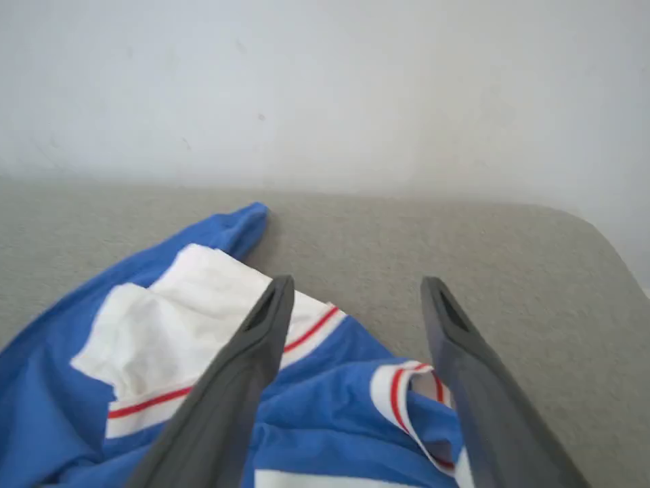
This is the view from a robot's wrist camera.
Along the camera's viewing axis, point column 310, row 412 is 205 mm out.
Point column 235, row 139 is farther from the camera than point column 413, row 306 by 202 mm.
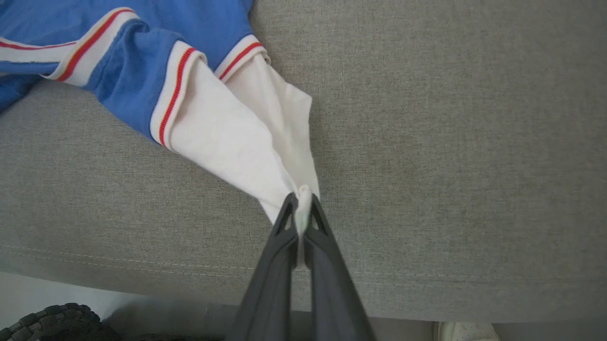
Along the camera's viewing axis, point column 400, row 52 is 189 mm out.
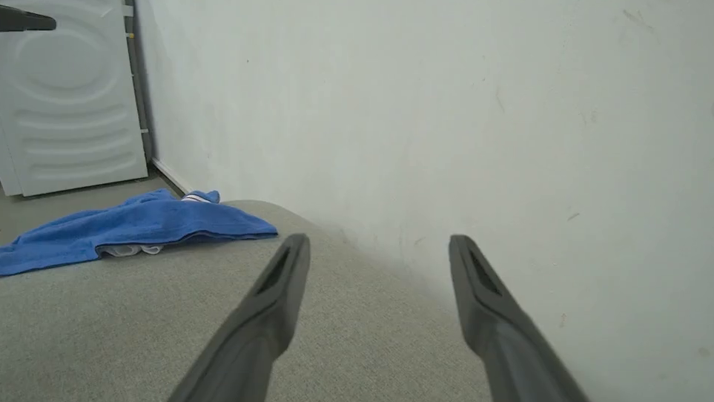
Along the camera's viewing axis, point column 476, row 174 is 448 mm out.
